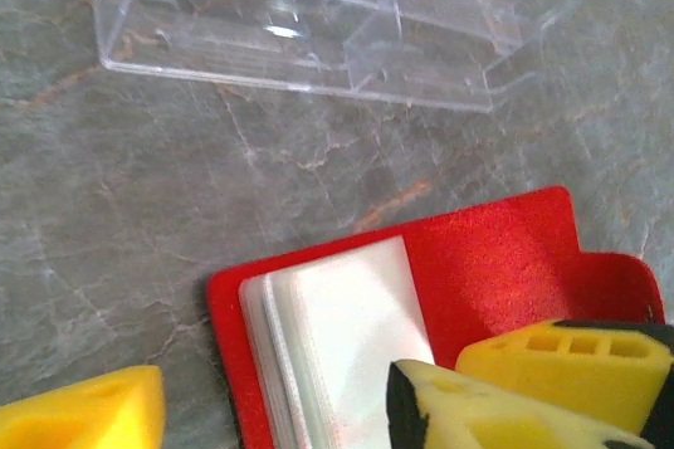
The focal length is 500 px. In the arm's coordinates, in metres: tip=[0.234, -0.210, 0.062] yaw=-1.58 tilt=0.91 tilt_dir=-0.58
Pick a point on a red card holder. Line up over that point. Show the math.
Red card holder: pixel (487, 266)
Where the gripper would land: (164, 375)
Error right in the image ≈ 0.133 m
Error up in the image ≈ 0.038 m
Image right, in the arm's axes = (cos(yaw), sin(yaw)) = (cos(-1.58), sin(-1.58)) = (-0.009, -1.000)
Image up, in the arm's axes = (-sin(yaw), cos(yaw)) = (1.000, -0.009)
Move = error right · image right + error up · image up = 0.133 · (-0.009, -1.000) + 0.038 · (1.000, -0.009) = (0.037, -0.133) m
New position = tip + move = (0.234, -0.210) + (0.037, -0.133) = (0.271, -0.343) m
Length of the move = √(0.037² + (-0.133)²) = 0.138 m
Lined up already (within 0.02 m)? 0.138 ≥ 0.02, so no
